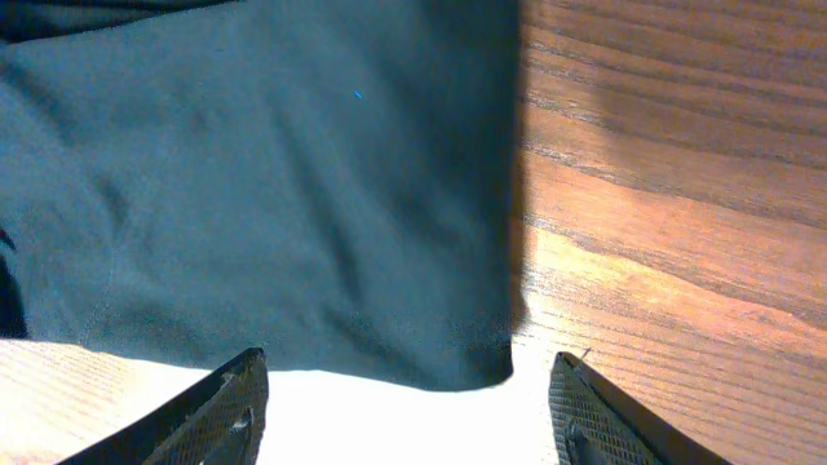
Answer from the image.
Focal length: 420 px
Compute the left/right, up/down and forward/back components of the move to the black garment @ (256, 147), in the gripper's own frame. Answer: 0.062 m to the left / 0.031 m up / 0.095 m forward
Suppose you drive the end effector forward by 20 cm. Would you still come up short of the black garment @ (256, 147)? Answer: No
